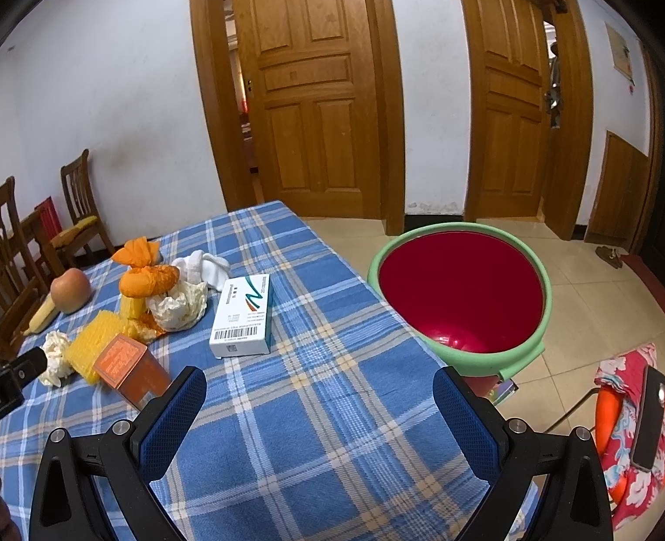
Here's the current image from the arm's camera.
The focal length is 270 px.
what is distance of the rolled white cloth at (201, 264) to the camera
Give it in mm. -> Around 272 mm.
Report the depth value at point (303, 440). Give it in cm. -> Depth: 14.6 cm.
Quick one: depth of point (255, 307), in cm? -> Close to 22.8 cm.
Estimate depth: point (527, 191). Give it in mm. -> Close to 1548 mm.
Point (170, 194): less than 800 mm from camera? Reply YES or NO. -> NO
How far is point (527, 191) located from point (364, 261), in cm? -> Close to 142.2 cm.
